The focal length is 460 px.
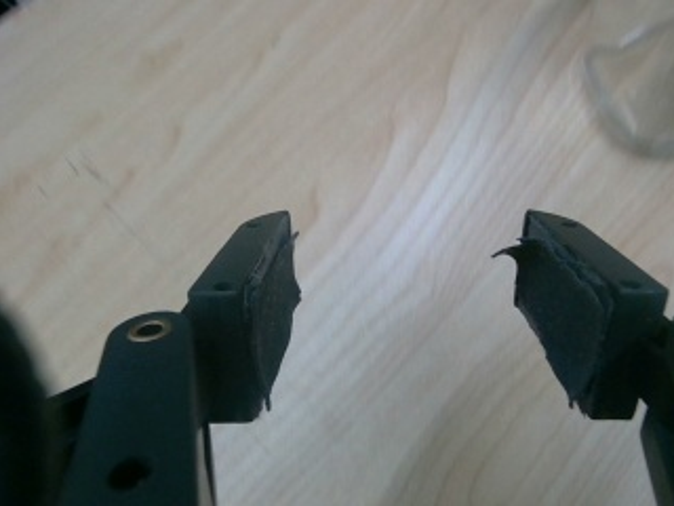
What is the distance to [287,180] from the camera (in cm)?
21.6

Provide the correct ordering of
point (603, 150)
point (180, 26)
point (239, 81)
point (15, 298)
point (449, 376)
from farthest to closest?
1. point (180, 26)
2. point (239, 81)
3. point (15, 298)
4. point (603, 150)
5. point (449, 376)

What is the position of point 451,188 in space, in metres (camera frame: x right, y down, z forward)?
(0.048, -0.027, 0.188)

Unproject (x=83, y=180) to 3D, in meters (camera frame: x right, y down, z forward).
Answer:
(-0.137, -0.039, 0.259)

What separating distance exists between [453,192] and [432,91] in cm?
6.0

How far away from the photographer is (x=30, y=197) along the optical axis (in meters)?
0.27

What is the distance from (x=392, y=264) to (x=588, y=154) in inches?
3.57

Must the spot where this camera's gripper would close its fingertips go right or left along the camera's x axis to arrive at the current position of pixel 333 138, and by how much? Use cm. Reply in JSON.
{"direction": "left", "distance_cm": 2.0}

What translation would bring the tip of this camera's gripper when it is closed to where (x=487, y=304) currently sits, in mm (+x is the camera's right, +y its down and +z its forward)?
(35, 17, 51)

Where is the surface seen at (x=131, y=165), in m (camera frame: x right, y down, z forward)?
(-0.109, -0.047, 0.254)

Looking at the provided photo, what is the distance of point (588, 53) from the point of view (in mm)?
199

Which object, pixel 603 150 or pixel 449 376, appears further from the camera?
pixel 603 150

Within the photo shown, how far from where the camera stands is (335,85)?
23.6 cm

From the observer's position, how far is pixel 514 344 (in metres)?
0.15

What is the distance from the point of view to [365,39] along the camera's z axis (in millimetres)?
247

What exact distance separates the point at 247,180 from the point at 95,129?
11.8cm

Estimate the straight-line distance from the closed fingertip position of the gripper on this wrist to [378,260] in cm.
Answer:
7.2

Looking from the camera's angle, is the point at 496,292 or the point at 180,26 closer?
the point at 496,292

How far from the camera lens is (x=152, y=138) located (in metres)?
0.26

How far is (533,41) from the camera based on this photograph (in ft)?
0.69

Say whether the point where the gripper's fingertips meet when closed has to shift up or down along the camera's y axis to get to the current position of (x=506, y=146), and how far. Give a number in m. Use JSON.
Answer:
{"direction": "up", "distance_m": 0.047}

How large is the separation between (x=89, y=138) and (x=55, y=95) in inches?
2.38

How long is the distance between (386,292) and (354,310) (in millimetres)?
14

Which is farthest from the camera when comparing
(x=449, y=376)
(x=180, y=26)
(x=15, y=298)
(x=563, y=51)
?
(x=180, y=26)

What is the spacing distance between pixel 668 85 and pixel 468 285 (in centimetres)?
12.3

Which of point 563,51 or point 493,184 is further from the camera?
point 563,51

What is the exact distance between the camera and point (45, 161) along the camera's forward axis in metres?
0.28
